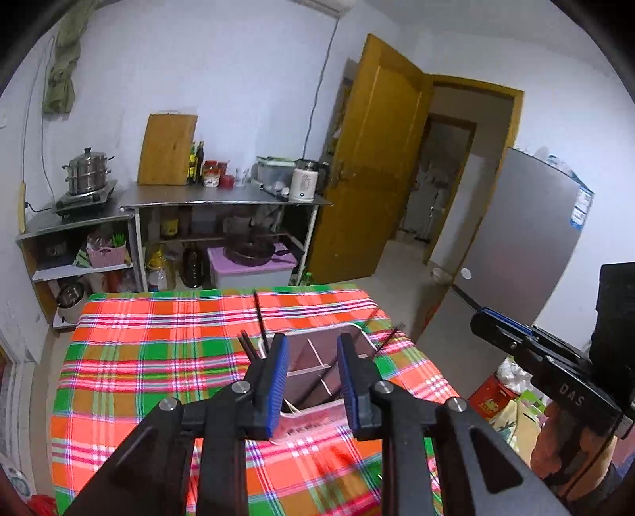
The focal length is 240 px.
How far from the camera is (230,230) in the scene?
1.53m

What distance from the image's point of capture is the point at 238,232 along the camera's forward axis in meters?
1.54

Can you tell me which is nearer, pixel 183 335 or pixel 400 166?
pixel 183 335

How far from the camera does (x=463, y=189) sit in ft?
7.95

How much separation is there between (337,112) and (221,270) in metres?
1.45

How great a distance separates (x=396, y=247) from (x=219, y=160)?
260.2 cm

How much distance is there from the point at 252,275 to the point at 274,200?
460mm

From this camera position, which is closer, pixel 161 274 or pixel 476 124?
pixel 161 274

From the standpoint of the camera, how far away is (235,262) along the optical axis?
1.41m

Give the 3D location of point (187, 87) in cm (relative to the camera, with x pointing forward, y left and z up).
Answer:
(97.5, 76.3, 113.7)

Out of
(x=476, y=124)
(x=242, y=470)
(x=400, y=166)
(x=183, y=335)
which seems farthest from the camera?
(x=476, y=124)

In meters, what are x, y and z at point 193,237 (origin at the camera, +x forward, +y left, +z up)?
(1.397, 0.765, 0.251)

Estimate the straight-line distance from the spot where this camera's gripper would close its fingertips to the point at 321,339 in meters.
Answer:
0.21

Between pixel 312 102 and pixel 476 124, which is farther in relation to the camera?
pixel 476 124

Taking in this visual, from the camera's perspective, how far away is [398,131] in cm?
153.6

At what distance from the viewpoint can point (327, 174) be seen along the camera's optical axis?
4.454 ft

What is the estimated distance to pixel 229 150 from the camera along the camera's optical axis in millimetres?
1367

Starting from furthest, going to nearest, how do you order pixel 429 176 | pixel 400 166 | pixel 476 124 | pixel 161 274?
pixel 429 176 → pixel 476 124 → pixel 400 166 → pixel 161 274

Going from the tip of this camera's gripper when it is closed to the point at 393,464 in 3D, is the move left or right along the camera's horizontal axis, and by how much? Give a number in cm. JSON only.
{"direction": "right", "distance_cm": 2.1}

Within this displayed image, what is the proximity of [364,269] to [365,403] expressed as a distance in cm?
223.8

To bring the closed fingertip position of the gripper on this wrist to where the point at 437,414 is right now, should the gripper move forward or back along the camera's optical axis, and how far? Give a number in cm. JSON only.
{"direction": "back", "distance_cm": 6.3}

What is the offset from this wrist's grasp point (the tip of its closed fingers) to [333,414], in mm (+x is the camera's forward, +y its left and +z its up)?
(171, -27, -156)

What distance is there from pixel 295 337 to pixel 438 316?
3.798ft

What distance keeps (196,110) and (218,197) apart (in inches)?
25.46

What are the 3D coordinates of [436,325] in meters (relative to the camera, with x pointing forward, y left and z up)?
(1.231, -0.683, -0.266)

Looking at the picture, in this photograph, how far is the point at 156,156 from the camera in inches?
42.90

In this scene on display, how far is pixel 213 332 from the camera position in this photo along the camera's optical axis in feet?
1.46
